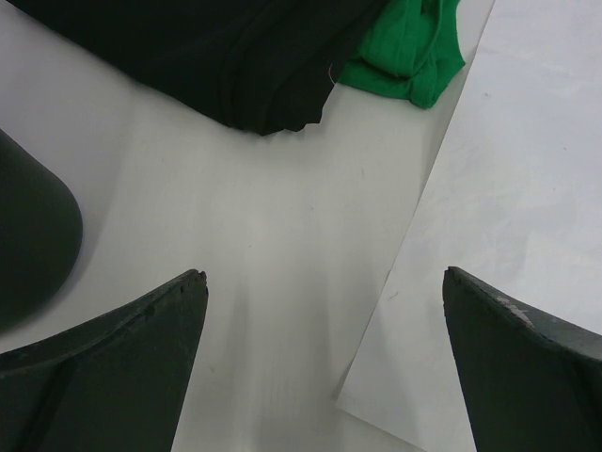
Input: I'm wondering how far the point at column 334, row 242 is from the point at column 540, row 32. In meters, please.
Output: 0.230
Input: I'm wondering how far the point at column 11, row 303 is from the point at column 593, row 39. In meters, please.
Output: 0.390
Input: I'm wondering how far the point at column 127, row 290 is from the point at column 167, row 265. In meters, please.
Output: 0.022
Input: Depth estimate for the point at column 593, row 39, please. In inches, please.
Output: 11.1
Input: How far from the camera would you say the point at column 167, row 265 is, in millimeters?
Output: 208
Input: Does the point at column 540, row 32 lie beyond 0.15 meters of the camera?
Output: Yep
